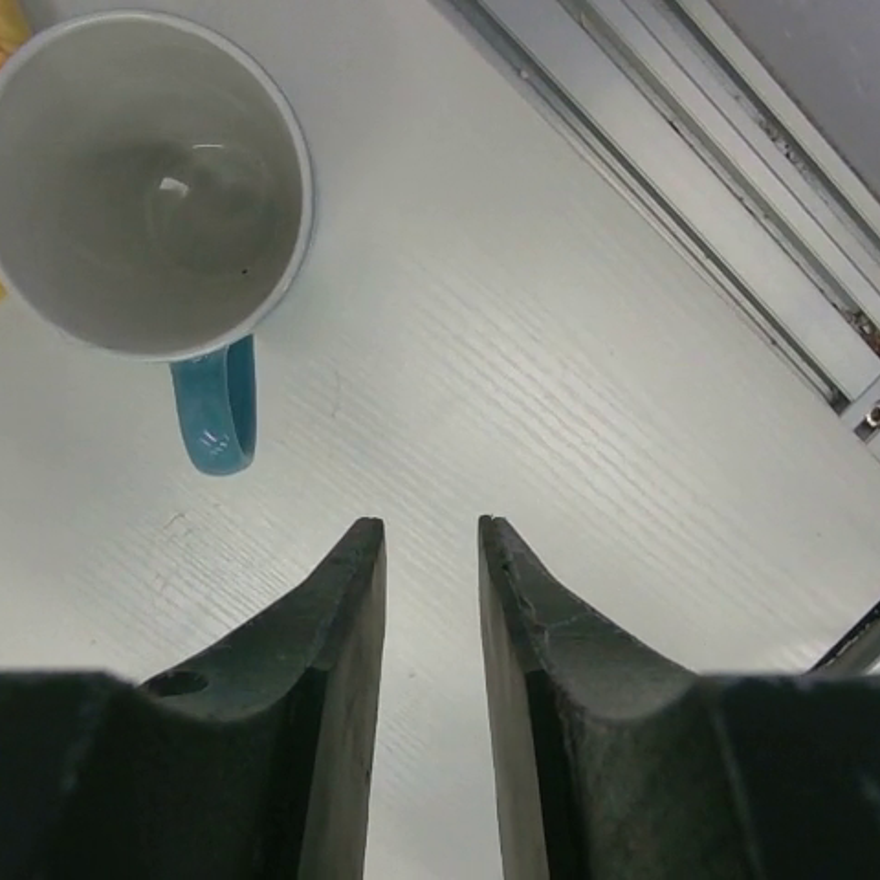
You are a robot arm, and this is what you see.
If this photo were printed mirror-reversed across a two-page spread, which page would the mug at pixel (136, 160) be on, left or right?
Right.

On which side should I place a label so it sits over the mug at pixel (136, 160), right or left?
Left.

